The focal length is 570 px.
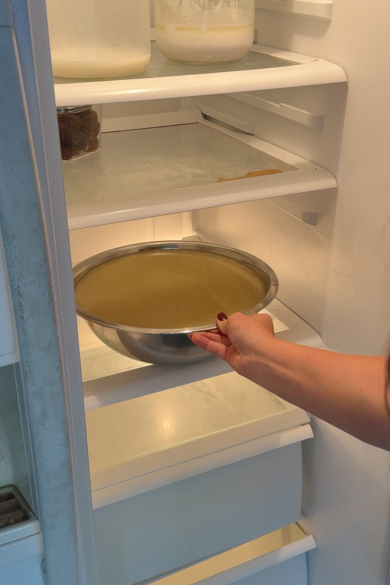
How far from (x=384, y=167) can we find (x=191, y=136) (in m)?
0.51

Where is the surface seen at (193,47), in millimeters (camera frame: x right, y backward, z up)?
(-2, -931, 397)

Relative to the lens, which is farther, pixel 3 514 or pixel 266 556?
pixel 266 556

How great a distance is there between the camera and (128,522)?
3.53 feet

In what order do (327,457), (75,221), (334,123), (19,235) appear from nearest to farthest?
(19,235), (75,221), (334,123), (327,457)

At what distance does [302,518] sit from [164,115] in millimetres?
999

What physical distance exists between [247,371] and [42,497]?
34 centimetres

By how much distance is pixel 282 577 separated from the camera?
131cm

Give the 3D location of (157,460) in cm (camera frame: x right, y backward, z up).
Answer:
(-7, -108, -31)

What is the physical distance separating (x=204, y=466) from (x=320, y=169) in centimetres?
59

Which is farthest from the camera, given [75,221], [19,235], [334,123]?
[334,123]

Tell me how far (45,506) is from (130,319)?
1.22 feet

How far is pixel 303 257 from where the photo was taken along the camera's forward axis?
117 centimetres

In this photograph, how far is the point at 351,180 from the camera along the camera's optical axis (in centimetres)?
98

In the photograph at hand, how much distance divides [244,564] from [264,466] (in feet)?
0.70

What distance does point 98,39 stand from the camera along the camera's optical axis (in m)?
0.85

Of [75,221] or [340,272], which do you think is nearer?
[75,221]

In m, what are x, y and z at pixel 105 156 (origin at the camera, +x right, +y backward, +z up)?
(-0.18, -1.14, 0.27)

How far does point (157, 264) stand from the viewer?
1.12 m

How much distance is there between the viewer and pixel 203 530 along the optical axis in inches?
45.9

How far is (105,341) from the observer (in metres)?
0.92

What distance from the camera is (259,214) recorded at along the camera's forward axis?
1306mm

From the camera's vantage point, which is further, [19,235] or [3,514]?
[3,514]
